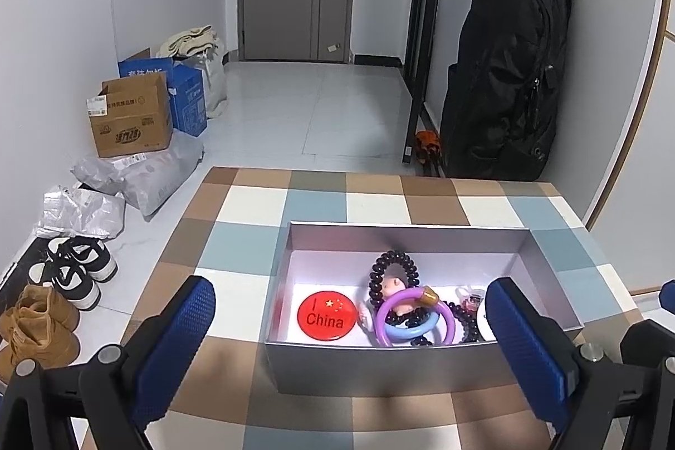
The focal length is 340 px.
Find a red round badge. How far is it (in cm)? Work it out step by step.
Pixel: (326, 315)
Edge pixels: (297, 316), (357, 316)
Size in pixels = 357 - 297 = 60 px
Physical size ~ 4.2 cm
Depth = focal length * physical size / size in pixels = 340 * 4.2 / 60 = 23.8 cm
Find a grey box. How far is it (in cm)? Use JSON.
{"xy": [322, 255], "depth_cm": 24.1}
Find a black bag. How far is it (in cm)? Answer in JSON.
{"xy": [499, 114], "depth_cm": 52.0}
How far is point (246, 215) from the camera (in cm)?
32.5
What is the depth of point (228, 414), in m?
0.17
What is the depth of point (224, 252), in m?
0.28
